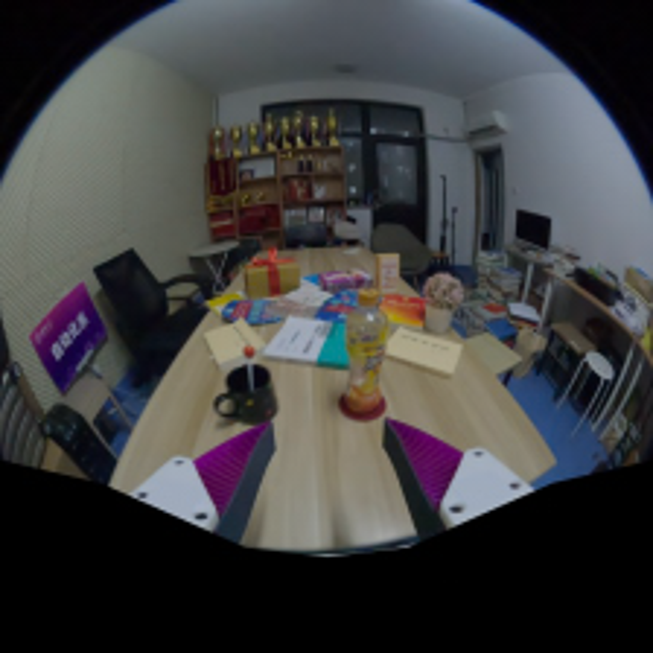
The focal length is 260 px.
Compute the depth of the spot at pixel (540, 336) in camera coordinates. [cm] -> about 140.2 centimeters
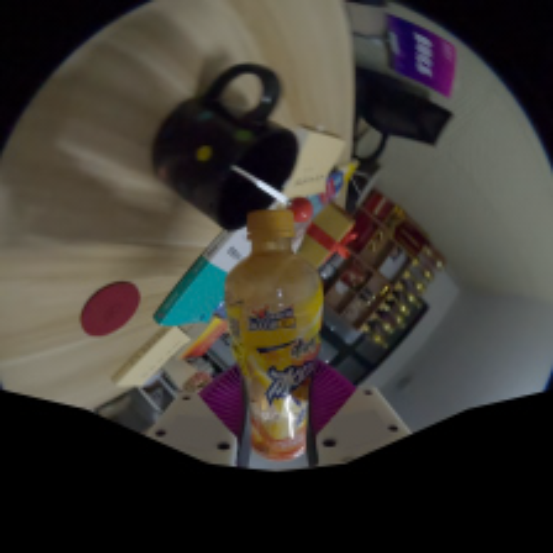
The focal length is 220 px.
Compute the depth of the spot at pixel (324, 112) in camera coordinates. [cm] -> about 30.7 centimeters
